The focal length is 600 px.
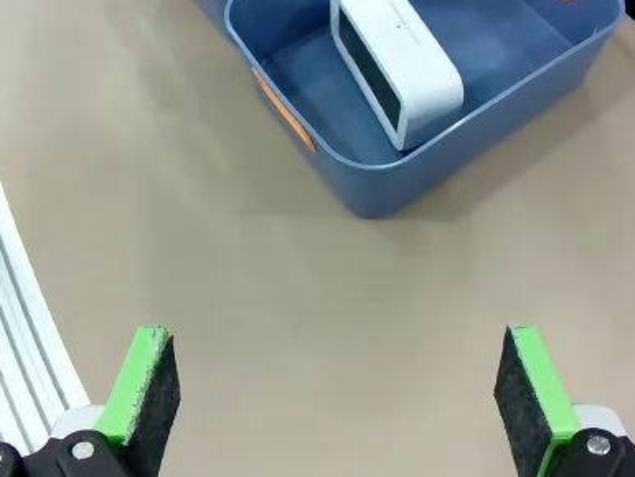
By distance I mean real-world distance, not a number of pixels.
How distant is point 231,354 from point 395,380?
0.117 m

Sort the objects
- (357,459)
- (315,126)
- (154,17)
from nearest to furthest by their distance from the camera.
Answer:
(357,459) → (315,126) → (154,17)

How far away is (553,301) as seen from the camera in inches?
16.41

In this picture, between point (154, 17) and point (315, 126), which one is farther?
point (154, 17)

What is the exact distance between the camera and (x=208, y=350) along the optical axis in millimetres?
425

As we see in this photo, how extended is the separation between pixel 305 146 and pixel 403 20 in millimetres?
119

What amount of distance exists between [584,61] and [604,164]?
0.089 meters

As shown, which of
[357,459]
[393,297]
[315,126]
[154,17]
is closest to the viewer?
[357,459]

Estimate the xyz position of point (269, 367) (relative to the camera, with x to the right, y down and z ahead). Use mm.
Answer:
(-34, 91, 417)

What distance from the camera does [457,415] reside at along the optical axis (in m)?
0.393

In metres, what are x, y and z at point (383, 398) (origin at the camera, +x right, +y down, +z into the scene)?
(0.045, 0.110, 0.402)

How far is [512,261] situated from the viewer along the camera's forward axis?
432 mm

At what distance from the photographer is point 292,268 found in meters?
0.444

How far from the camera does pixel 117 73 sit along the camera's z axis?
1.743 ft

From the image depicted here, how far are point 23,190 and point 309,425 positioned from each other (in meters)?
0.320

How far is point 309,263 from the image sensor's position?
44.4 cm

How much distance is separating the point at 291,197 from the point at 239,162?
0.178 ft

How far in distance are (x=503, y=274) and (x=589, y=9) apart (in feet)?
0.775

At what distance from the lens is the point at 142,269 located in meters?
0.454

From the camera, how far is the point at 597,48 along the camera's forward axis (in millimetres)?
405

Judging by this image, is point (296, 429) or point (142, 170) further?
point (142, 170)

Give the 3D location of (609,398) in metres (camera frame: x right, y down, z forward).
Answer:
(0.208, 0.118, 0.386)

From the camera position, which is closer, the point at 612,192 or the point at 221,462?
the point at 221,462
